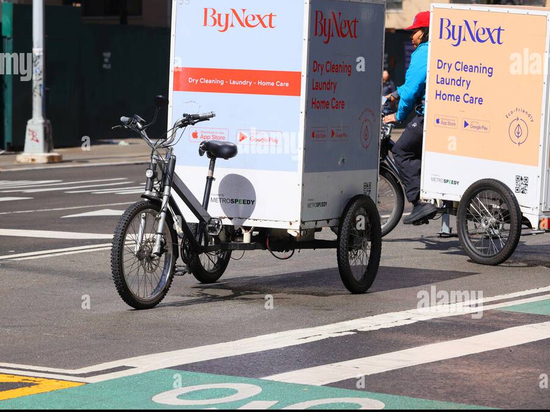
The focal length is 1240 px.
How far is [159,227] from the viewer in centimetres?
914

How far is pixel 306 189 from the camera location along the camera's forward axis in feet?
31.9

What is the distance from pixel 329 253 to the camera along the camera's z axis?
41.4 ft

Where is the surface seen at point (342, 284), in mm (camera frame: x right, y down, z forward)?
(571, 666, 10524)

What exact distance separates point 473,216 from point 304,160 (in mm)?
2519

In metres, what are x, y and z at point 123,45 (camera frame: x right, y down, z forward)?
(-3.98, -4.23, 32.35)

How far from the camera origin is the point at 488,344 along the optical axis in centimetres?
802

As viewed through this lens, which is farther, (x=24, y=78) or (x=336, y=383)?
(x=24, y=78)

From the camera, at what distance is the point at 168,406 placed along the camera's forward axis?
6317 millimetres

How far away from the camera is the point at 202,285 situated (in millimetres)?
10449

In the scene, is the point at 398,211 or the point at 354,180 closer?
the point at 354,180

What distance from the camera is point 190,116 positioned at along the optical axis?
30.7 feet

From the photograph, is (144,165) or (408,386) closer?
(408,386)

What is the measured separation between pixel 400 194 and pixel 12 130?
16.8 meters

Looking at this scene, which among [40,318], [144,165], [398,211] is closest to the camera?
[40,318]

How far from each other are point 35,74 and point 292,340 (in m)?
18.7

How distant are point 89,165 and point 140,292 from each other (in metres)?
16.4

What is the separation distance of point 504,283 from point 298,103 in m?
2.48

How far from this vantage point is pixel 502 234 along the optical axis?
11.4m

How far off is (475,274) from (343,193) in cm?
166

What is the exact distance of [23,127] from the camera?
92.9ft

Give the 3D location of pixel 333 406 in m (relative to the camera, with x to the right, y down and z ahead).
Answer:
(0.30, 1.02, 6.34)
